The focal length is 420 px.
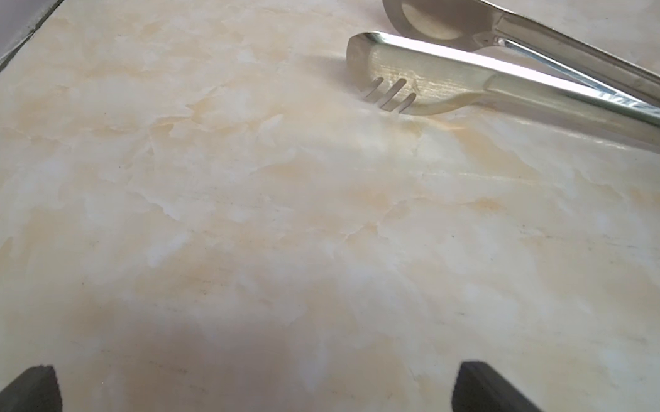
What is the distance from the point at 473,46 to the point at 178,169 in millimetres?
209

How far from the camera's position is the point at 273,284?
7.48 inches

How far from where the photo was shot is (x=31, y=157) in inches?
8.09

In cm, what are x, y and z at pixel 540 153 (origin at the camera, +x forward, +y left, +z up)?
(26.1, -11.4, 3.0)

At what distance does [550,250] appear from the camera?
22.4cm

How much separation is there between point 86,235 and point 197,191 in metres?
0.057

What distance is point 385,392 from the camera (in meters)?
0.175

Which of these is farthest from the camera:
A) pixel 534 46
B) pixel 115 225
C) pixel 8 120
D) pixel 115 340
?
pixel 534 46

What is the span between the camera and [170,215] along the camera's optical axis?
20.0cm

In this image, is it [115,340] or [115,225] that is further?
[115,225]

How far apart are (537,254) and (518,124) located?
0.283 feet

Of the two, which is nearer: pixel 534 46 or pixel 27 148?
pixel 27 148

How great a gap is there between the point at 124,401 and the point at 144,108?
0.154 meters

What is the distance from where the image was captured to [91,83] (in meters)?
0.245

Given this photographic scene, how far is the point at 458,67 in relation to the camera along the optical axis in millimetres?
234

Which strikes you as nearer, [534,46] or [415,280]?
[415,280]

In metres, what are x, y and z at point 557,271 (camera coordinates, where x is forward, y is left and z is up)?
(0.218, -0.099, -0.025)

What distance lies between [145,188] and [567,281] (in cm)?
20.1

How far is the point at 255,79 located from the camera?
0.876 feet

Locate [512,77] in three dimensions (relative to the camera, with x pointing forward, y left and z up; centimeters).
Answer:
(23.6, -9.2, 6.4)

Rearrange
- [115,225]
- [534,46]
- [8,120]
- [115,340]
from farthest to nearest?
1. [534,46]
2. [8,120]
3. [115,225]
4. [115,340]

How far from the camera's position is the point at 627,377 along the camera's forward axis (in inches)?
7.69
